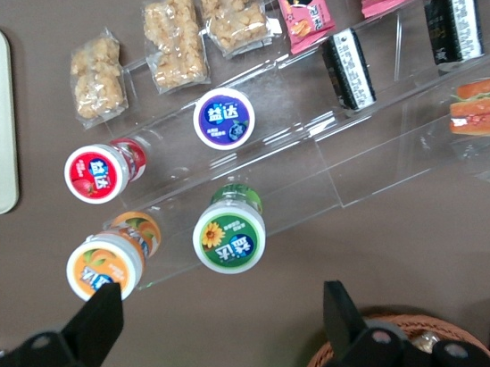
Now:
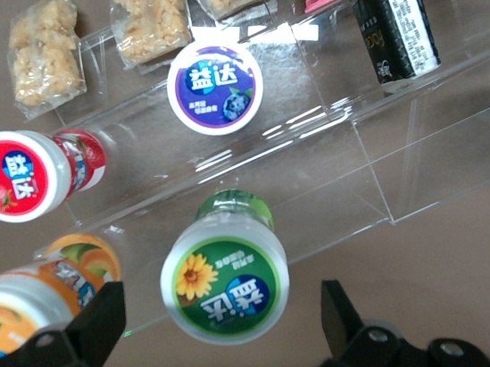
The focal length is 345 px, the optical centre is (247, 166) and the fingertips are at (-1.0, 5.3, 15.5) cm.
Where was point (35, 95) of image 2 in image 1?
[91, 111]
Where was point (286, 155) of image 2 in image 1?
[270, 161]
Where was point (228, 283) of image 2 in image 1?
[231, 238]
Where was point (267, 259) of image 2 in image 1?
[252, 226]
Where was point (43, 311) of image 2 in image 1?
[126, 253]
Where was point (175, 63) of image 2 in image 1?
[198, 104]
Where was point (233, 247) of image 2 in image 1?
[233, 219]
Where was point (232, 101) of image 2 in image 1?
[234, 128]
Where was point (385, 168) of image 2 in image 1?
[337, 171]
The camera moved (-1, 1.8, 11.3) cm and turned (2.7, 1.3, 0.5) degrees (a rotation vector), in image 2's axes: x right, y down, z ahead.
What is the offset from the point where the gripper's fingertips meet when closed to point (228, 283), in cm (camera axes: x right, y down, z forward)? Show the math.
Same point in image 1: (231, 238)
Lens distortion: small
Corrected for the turn = (231, 238) rotated by (-2.7, -1.3, -0.5) degrees = (224, 255)
Shift in y = 255 - 283 = -28 px
Pixels from centre = 255 - 166 = 89 px
Depth = (focal length · move down - pixels from centre · move ahead) / shift = (345 · 1.8 - 89 · 11.3) / (-28) = (621 - 1005.7) / (-28) = -384.7 / (-28) = 13.7 cm
Right of the camera = (x - centre x) · depth / focal length = (228 - 247) · 13.7 / 345 = -0.8 cm
Down from the camera = (y - centre y) · depth / focal length = (283 - 166) · 13.7 / 345 = 4.6 cm
Offset = (right, down, depth) - fingertips = (-0.8, 4.6, 13.7) - (-1.0, 5.3, 15.5) = (0.2, -0.7, -1.8) cm
Is that point where the fingertips would close? yes
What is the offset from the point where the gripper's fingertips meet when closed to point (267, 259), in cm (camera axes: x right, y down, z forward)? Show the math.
Same point in image 1: (252, 226)
Lens distortion: small
Corrected for the turn = (252, 226) rotated by (-2.7, -1.3, -0.5) degrees = (245, 243)
Shift in x = 245 - 267 = -22 px
Pixels from centre = 245 - 247 = -2 px
Depth = (focal length · move right - pixels from centre · move ahead) / shift = (345 · (-1) - (-2) · 11.3) / (-22) = (-345 - (-22.6)) / (-22) = -322.4 / (-22) = 14.7 cm
Right of the camera = (x - centre x) · depth / focal length = (267 - 247) · 14.7 / 345 = 0.9 cm
Down from the camera = (y - centre y) · depth / focal length = (259 - 166) · 14.7 / 345 = 4.0 cm
Offset = (right, down, depth) - fingertips = (0.9, 4.0, 14.7) - (-1.0, 5.3, 15.5) = (1.9, -1.3, -0.8) cm
Is that point where the fingertips would close? maybe
